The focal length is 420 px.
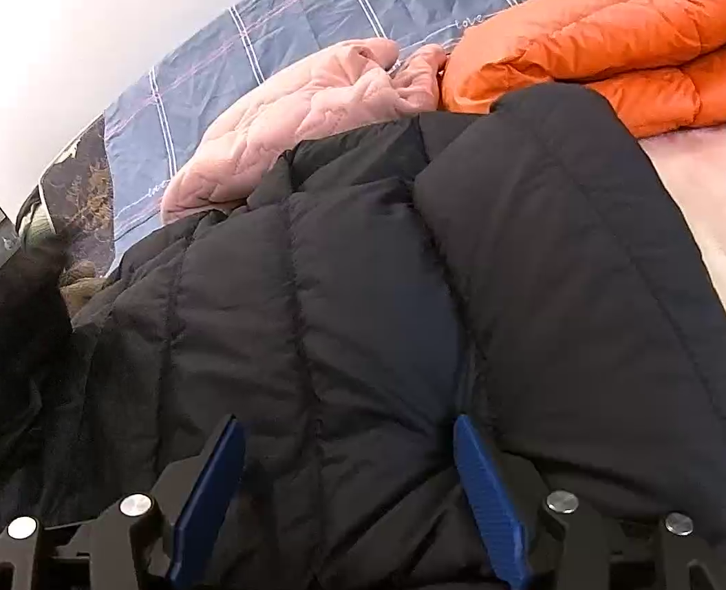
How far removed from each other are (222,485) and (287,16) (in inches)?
41.63

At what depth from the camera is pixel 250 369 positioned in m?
0.132

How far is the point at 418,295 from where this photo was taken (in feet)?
0.432

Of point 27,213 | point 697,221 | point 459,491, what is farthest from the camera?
point 27,213

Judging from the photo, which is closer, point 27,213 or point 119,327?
point 119,327

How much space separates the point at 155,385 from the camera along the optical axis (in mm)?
138

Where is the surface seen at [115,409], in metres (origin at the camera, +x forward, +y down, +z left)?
(0.136, 0.042, 0.093)

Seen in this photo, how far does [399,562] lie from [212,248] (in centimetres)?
13.5

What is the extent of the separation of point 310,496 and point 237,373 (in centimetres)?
4.7

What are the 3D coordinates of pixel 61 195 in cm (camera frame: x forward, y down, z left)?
(113.3, -34.5, 100.6)

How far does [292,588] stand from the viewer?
0.096 metres

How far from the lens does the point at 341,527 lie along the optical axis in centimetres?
10.0

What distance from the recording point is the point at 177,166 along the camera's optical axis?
3.197ft

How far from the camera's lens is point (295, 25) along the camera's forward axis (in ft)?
2.797

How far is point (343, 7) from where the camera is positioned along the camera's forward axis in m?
0.816

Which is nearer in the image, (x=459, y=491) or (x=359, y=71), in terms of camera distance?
(x=459, y=491)

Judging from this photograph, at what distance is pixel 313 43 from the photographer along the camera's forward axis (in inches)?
33.45

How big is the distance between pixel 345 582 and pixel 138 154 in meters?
1.193

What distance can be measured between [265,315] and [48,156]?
1659 millimetres

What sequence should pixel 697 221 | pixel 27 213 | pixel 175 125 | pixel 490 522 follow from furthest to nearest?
pixel 27 213 → pixel 175 125 → pixel 697 221 → pixel 490 522

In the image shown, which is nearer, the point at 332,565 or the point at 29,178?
the point at 332,565

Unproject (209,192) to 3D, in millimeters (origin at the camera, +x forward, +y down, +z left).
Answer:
(280, -73, 108)
